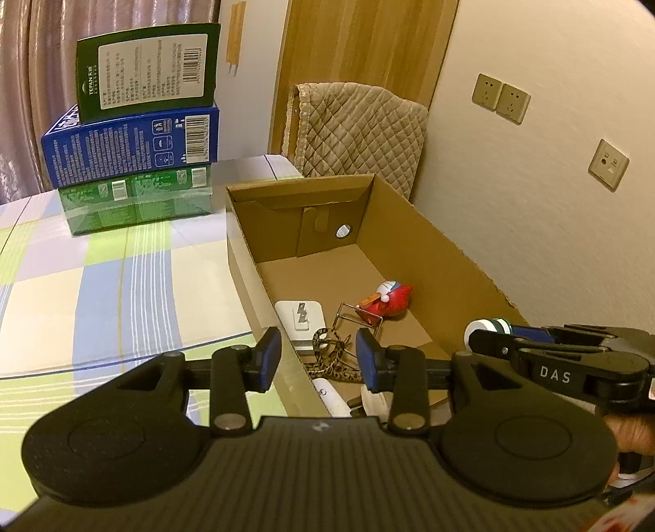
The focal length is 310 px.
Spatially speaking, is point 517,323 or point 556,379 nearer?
point 556,379

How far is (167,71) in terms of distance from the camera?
1.022 feet

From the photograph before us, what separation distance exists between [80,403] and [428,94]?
99.1 centimetres

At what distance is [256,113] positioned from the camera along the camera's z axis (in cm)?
73.8

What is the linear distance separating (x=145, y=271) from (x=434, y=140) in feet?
2.816

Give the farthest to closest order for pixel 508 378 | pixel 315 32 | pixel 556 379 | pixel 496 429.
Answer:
1. pixel 315 32
2. pixel 556 379
3. pixel 508 378
4. pixel 496 429

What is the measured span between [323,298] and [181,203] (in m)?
0.275

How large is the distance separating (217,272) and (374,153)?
0.545 m

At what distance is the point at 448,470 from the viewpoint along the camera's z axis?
4.4 centimetres

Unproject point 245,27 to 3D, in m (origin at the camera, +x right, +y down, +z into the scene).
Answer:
(-0.224, -0.694, 0.695)

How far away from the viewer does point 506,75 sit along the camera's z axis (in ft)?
1.892

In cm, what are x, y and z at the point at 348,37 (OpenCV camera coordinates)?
(6.5, -51.9, 57.3)

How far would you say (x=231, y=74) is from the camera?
0.878m

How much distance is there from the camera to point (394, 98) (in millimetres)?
695

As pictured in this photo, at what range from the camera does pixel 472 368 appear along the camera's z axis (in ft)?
0.268

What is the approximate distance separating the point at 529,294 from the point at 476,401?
0.813m

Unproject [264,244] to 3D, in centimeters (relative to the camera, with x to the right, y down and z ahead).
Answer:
(-7.6, -2.1, 41.1)

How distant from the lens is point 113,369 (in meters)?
0.269

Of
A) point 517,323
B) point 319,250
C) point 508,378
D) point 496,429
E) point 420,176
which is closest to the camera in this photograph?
point 496,429

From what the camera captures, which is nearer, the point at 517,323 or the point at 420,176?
the point at 517,323

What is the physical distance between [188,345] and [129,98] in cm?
33.3

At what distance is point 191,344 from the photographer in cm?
31.8

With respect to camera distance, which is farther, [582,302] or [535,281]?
[535,281]
